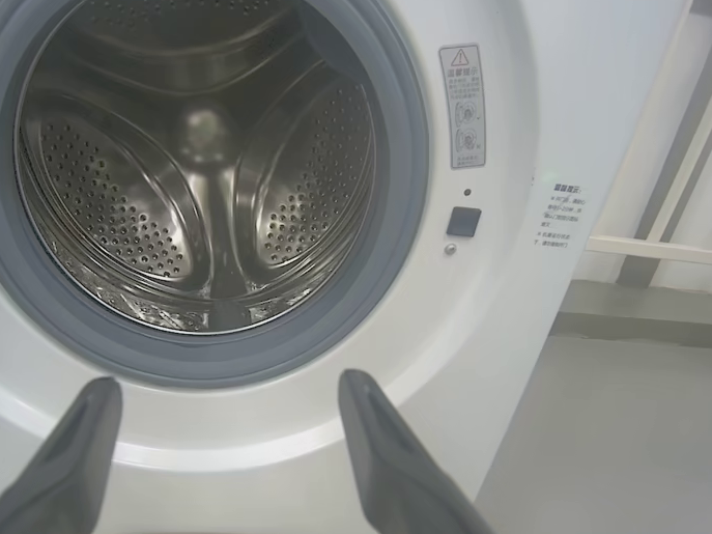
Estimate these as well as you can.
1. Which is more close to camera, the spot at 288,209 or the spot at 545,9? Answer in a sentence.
In the depth comparison of the spot at 288,209 and the spot at 545,9, the closer one is the spot at 545,9.
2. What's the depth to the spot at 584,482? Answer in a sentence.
The camera sees the spot at 584,482 at a depth of 88.2 cm.
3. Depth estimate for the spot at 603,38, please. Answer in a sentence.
The spot at 603,38 lies at roughly 37.3 cm from the camera.
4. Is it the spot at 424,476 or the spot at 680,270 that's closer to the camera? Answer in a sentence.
For the spot at 424,476 versus the spot at 680,270, closer to the camera is the spot at 424,476.
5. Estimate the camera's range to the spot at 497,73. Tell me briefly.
The spot at 497,73 sits 37.9 cm from the camera.
